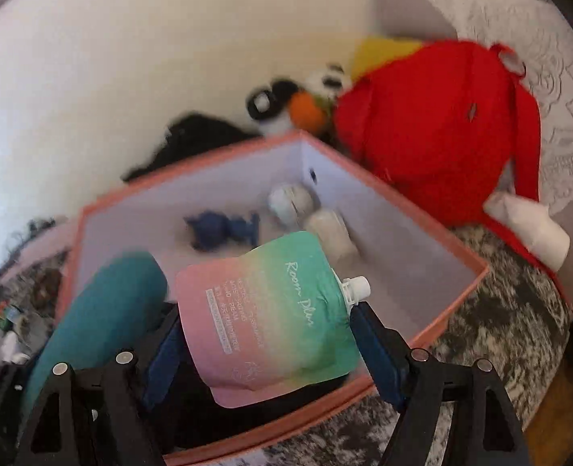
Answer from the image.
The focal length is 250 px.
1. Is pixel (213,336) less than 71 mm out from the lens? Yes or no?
no
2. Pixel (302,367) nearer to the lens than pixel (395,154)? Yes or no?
yes
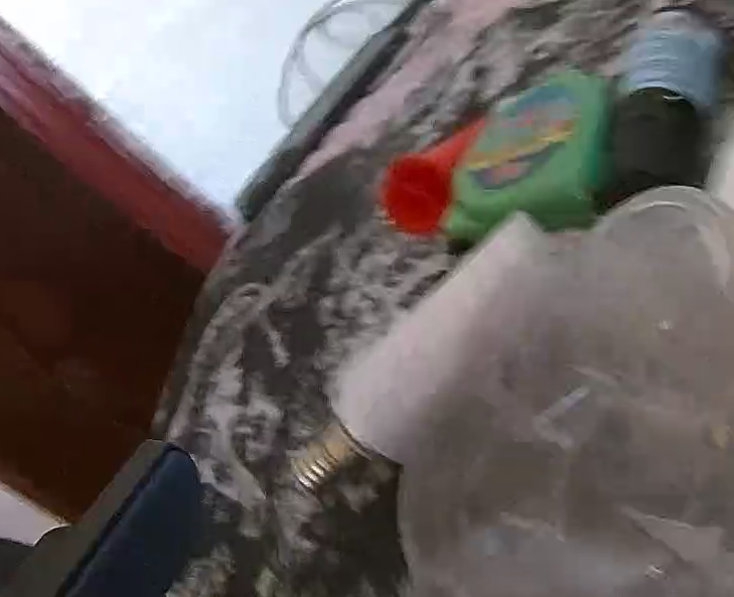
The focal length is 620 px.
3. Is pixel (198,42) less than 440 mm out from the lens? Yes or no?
no
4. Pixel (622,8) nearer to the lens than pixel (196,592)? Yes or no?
no
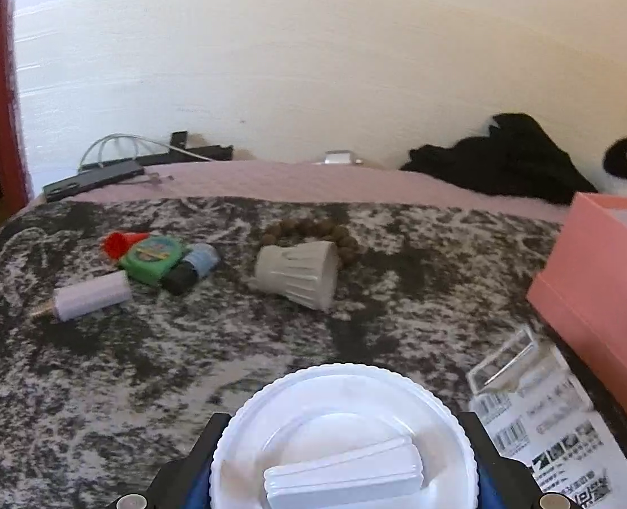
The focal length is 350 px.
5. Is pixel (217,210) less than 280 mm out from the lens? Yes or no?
no
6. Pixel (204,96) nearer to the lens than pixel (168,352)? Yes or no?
no
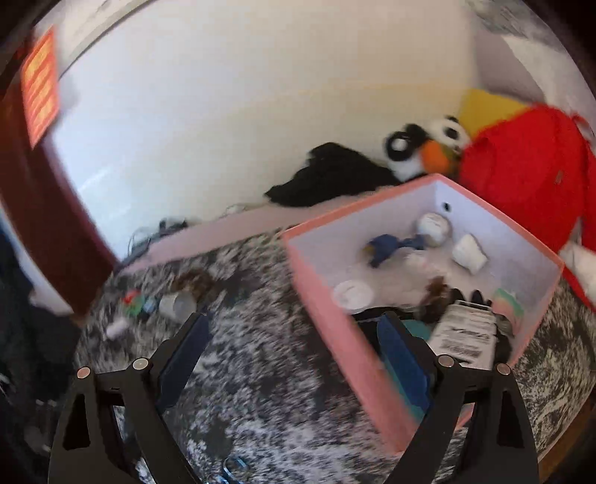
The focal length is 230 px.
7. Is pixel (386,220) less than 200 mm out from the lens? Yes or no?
no
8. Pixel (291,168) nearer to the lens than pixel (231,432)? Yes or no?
no
